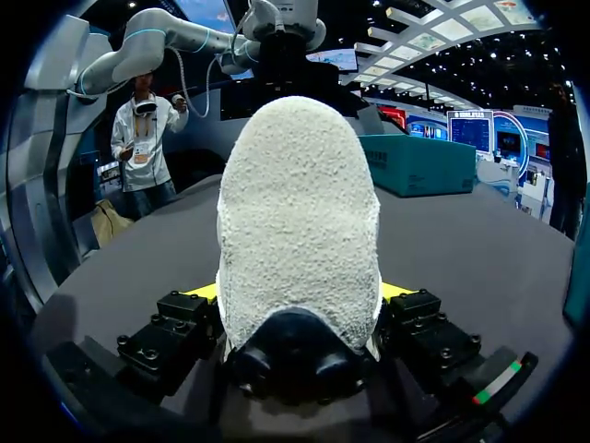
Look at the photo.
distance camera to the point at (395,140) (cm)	39.1
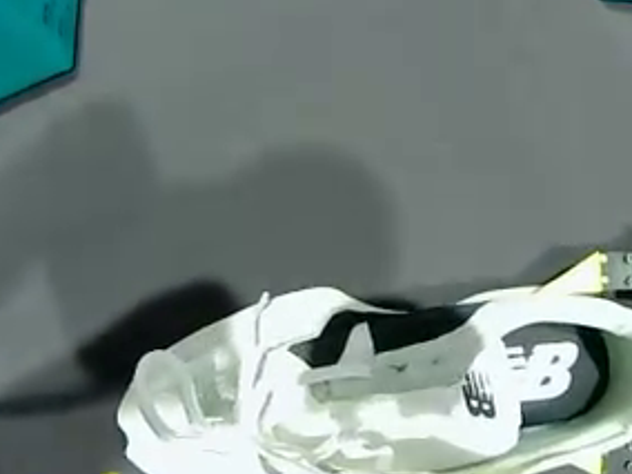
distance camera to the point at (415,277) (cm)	27.4
